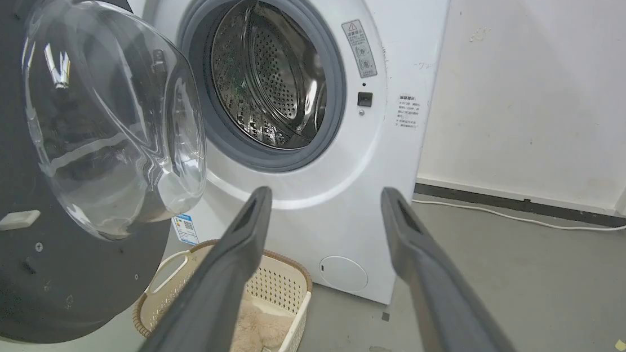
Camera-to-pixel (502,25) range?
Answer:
28.1 inches.
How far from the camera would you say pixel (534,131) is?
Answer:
31.5 inches.
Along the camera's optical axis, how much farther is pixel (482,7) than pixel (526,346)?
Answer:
6.5 inches.
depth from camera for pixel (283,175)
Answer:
22.2 inches.
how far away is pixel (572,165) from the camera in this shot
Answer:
31.6 inches.
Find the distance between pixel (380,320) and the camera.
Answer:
24.2 inches.
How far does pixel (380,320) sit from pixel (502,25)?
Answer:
32.1 inches.
